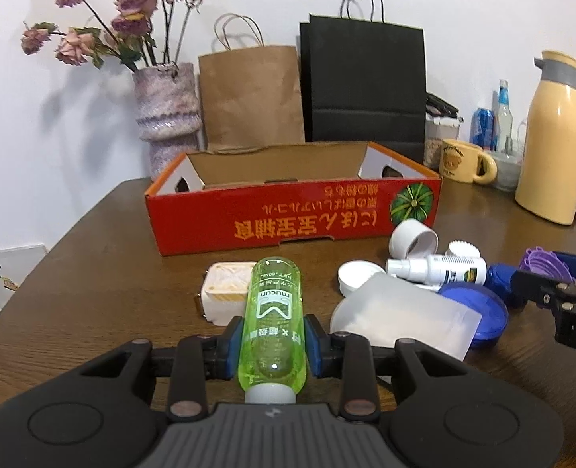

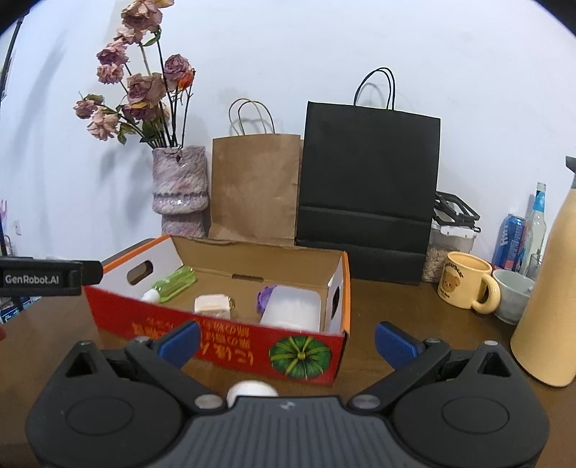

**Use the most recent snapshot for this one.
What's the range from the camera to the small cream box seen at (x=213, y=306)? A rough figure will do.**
Approximately 12 in.

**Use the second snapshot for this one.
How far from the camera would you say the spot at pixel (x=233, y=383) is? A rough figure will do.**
Approximately 10 in.

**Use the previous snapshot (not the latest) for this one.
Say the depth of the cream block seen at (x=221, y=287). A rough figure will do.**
Approximately 8 in.

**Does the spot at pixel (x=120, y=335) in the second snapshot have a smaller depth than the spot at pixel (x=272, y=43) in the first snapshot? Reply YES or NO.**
YES.

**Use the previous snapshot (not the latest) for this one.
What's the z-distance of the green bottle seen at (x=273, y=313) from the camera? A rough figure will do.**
Approximately 5 in.

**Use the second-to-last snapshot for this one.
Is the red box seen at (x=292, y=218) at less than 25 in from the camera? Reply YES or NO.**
YES.

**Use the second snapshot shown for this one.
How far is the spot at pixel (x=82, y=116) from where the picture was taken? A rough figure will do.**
Approximately 18 in.

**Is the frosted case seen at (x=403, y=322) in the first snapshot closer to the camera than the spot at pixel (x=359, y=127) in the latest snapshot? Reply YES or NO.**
YES.

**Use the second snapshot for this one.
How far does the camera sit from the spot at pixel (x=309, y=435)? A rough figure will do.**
Approximately 2 in.

